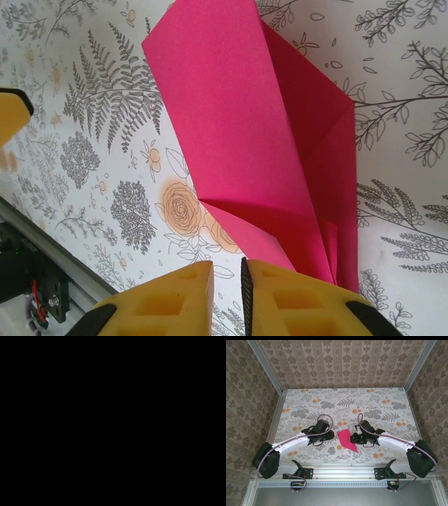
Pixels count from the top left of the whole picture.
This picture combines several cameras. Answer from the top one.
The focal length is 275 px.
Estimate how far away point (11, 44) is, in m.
0.315
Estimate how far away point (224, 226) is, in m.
0.165
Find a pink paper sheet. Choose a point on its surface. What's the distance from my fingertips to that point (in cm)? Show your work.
Where the fingertips would meet: at (229, 272), depth ≈ 9.3 cm
Pink paper sheet: at (231, 119), depth ≈ 12.3 cm
Forward = object depth − fingertip depth = 12.3 − 9.3 = 3.0 cm
Right of the fingertips ≈ 0.1 cm
Down from the fingertips ≈ -5.7 cm
Total distance = √(forward² + right² + down²) = √(3.0² + 0.1² + (-5.7)²) = 6.4 cm
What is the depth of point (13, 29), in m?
0.305
